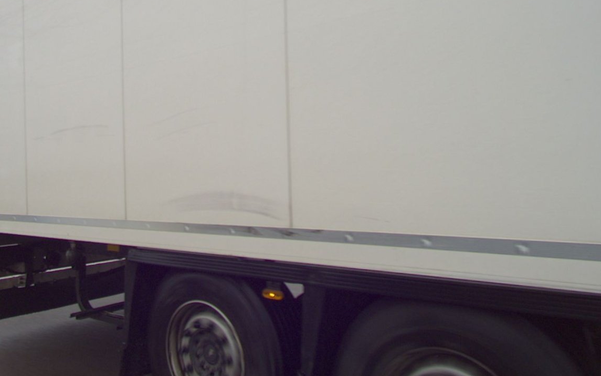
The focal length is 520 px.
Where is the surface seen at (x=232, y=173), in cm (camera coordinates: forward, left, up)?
(258, 34, 7)

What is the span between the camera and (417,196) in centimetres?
208

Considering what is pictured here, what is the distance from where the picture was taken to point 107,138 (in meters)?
3.12

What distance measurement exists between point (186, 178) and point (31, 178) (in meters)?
1.62

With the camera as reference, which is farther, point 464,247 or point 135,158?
point 135,158

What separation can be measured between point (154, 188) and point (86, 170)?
2.24ft

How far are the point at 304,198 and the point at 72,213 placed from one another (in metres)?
1.84

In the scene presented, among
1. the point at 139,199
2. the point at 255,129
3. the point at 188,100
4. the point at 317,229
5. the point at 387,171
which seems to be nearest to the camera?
the point at 387,171

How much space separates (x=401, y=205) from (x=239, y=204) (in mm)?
816

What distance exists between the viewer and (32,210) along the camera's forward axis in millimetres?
3593

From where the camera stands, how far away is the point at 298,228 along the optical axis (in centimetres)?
236

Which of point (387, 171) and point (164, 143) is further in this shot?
point (164, 143)

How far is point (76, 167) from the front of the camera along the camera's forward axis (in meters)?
3.32

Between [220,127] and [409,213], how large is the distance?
3.32 feet

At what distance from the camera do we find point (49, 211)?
347cm

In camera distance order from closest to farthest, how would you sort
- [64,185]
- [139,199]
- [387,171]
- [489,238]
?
1. [489,238]
2. [387,171]
3. [139,199]
4. [64,185]

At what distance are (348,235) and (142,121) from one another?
1432mm

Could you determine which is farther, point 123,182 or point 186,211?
point 123,182

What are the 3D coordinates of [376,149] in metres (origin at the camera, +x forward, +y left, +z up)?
(2.17, -0.30, 0.15)

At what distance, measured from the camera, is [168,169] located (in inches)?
109

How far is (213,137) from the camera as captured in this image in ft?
8.78

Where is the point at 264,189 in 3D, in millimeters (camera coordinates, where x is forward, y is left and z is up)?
(2461, 173, -7)

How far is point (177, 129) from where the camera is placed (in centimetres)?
276
